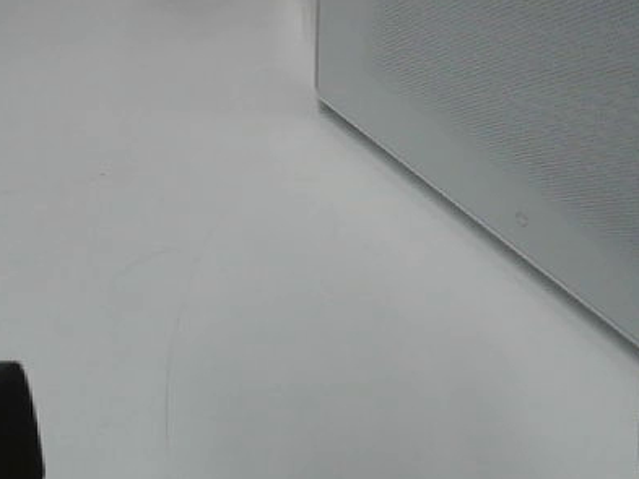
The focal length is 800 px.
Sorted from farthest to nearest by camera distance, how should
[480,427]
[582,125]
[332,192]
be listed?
1. [332,192]
2. [480,427]
3. [582,125]

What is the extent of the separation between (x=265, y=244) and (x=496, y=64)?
0.571ft

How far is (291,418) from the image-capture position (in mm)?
401

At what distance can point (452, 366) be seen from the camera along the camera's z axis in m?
0.42

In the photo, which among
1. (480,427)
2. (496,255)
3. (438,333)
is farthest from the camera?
(496,255)

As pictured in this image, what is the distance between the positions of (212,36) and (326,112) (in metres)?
0.12

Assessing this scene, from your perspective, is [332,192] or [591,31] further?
[332,192]

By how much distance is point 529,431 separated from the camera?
39.7cm

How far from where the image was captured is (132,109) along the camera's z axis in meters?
0.55

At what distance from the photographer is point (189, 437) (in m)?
0.39

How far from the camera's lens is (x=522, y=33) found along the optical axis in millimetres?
352

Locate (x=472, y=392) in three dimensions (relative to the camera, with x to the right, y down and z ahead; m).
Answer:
(0.079, 0.079, 0.411)

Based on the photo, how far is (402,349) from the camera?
0.43m

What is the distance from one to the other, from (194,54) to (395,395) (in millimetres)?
311

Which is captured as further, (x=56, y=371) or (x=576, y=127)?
(x=56, y=371)

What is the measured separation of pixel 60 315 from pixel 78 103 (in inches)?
7.00

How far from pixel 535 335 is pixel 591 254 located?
0.242 ft

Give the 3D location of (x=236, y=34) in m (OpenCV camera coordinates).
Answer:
(-0.062, -0.154, 0.609)

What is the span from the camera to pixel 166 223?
48.5 cm

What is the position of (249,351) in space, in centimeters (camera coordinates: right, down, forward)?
(-3.7, 6.0, 42.6)

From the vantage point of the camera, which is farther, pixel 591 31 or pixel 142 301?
pixel 142 301

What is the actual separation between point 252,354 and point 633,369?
7.91 inches

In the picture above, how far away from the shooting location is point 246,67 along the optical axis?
0.58m
